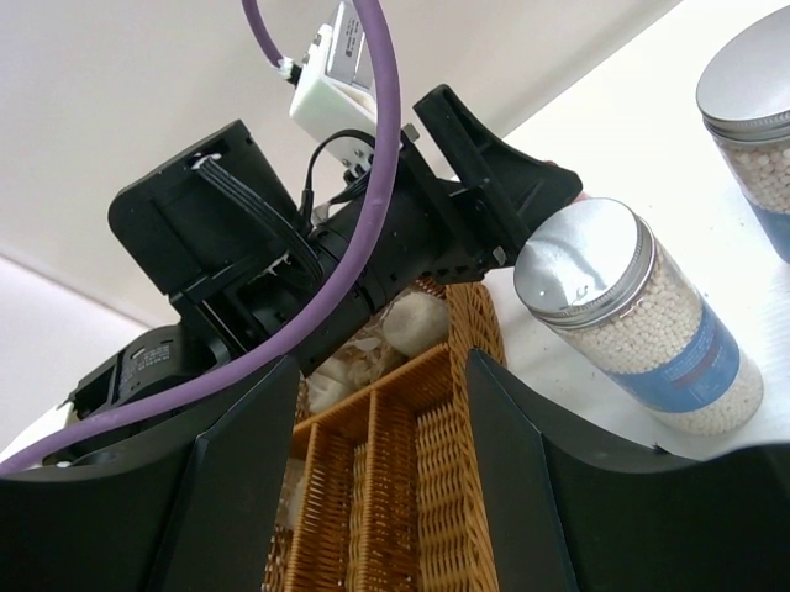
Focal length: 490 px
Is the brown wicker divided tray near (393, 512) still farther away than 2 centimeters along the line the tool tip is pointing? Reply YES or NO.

YES

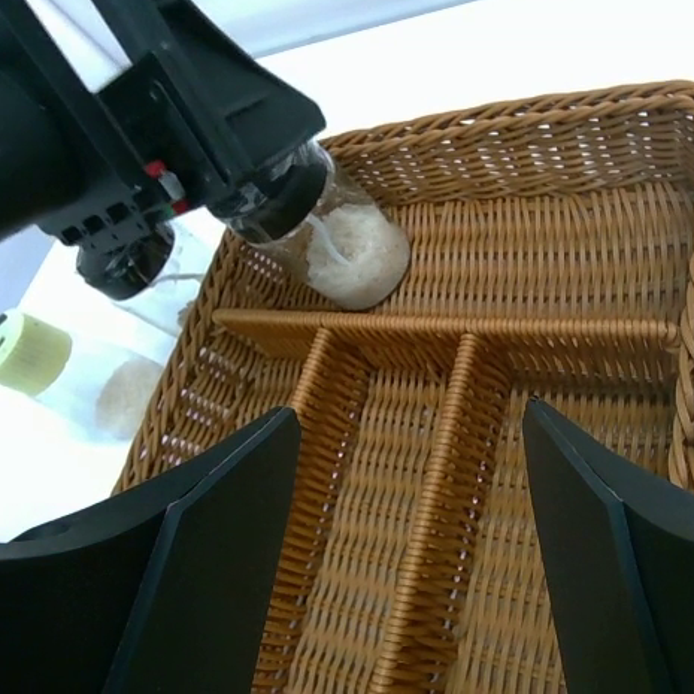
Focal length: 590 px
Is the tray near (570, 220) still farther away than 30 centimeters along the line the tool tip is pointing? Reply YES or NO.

NO

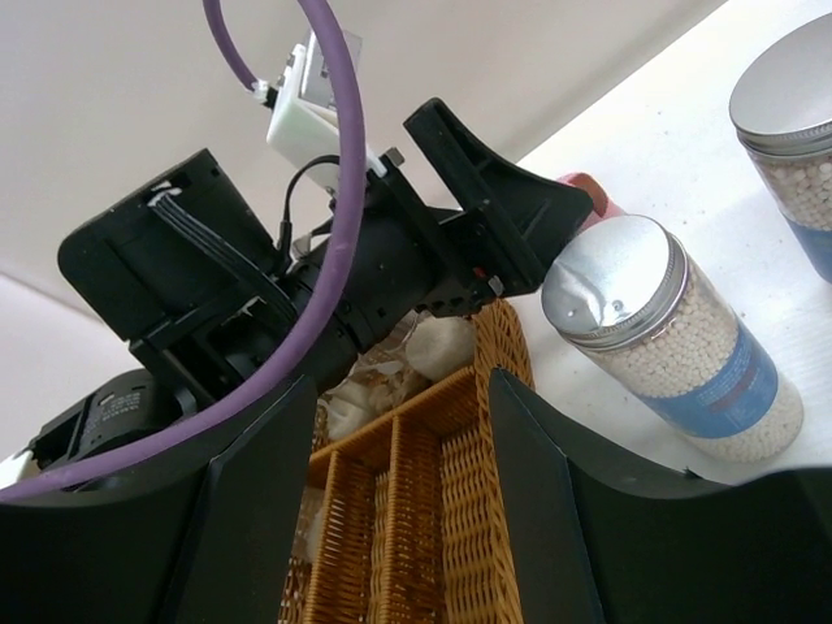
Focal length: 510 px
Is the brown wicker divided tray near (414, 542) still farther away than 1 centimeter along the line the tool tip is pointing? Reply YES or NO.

YES

